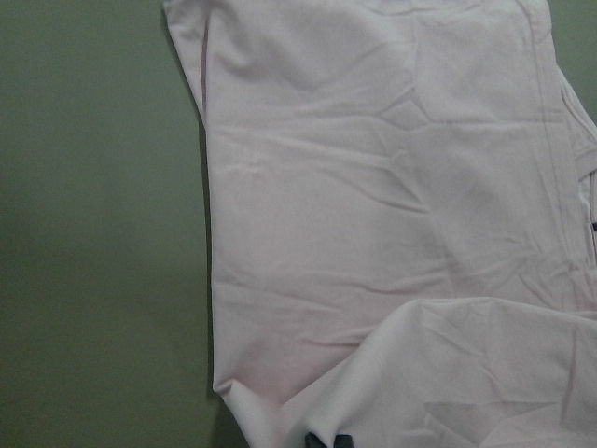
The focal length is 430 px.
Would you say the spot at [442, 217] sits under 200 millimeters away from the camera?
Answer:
no
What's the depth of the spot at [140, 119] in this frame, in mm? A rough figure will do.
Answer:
309
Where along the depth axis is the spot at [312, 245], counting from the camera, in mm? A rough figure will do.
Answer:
326
